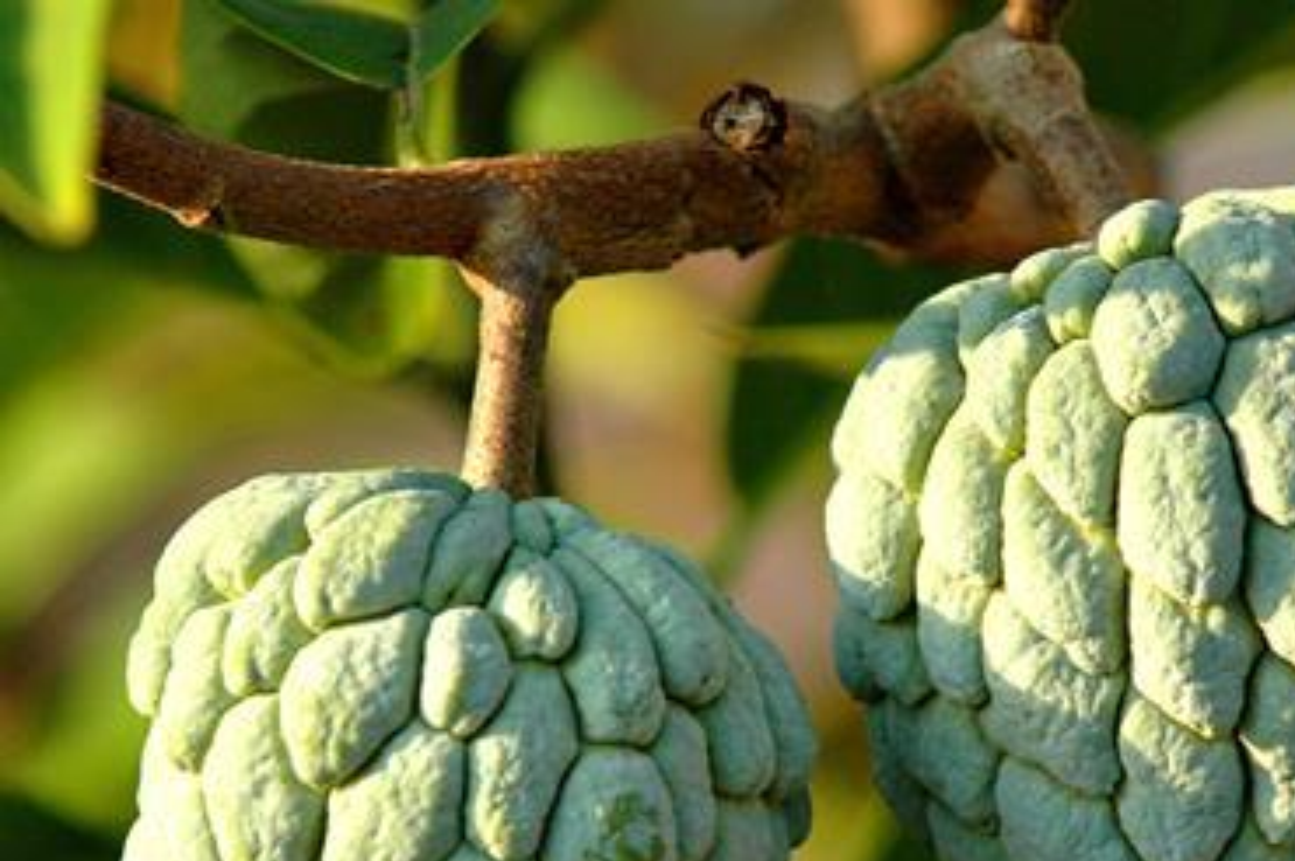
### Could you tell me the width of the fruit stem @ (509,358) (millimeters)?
6mm

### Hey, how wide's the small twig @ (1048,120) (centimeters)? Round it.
1cm

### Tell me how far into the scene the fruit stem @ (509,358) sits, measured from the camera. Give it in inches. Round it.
20in

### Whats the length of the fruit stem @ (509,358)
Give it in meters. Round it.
0.03m

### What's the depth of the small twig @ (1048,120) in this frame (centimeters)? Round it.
54cm

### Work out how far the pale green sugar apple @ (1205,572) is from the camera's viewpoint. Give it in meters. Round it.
0.50m

